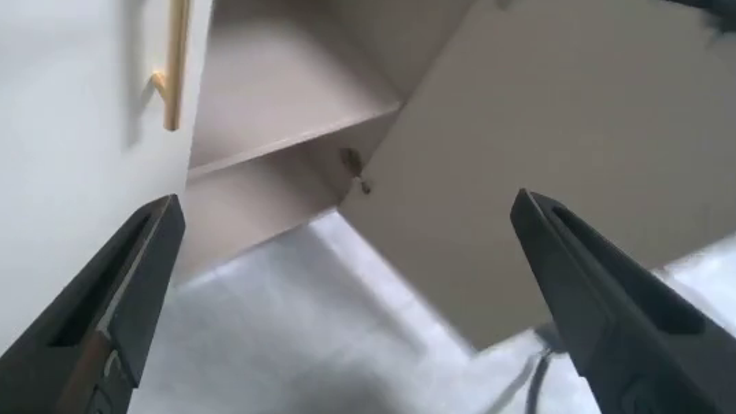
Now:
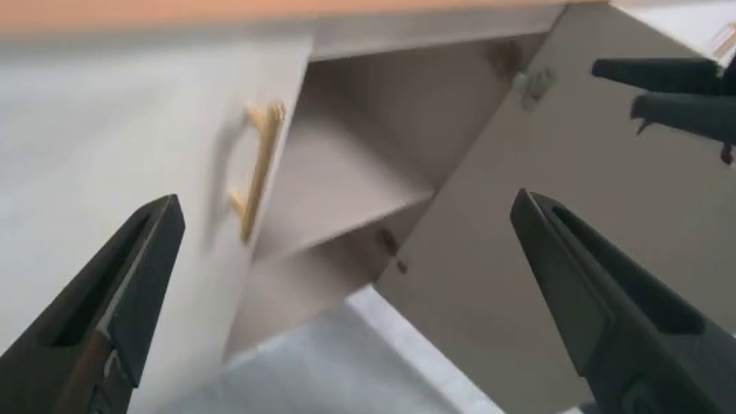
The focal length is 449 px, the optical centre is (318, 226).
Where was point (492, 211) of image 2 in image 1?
[460, 125]
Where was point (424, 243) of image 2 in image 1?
[388, 162]
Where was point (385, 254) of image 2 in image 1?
[349, 174]
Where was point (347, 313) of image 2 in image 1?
[309, 236]
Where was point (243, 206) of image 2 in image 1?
[164, 85]
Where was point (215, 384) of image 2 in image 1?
[168, 306]
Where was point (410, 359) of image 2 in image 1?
[372, 285]
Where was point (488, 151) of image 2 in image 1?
[459, 56]
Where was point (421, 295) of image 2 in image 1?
[384, 217]
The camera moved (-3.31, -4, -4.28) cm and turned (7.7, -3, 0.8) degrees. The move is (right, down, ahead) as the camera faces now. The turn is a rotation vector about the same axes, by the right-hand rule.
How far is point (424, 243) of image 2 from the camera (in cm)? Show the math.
Same point in image 1: (388, 162)
Lens distortion: small
Without the rotation = (388, 162) rotated by (-7.7, 3, -0.8) degrees = (411, 221)
Disparity in y = 221 - 243 = -22 px
Pixels from centre = 221 - 226 = -5 px
Depth = (focal length * move down - pixels from centre * move ahead) / disparity = (449 * (-4) - (-5) * (-4.28)) / (-22) = (-1796 - 21.4) / (-22) = -1817.4 / (-22) = 82.6 cm
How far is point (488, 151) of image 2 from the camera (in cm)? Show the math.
Same point in image 1: (459, 56)
Lens distortion: small
Without the rotation = (459, 56) rotated by (-7.7, 3, -0.8) degrees = (477, 118)
Disparity in y = 118 - 151 = -33 px
Pixels from centre = 118 - 226 = -108 px
Depth = (focal length * move down - pixels from centre * move ahead) / disparity = (449 * (-4) - (-108) * (-4.28)) / (-33) = (-1796 - 462.24) / (-33) = -2258.24 / (-33) = 68.4 cm
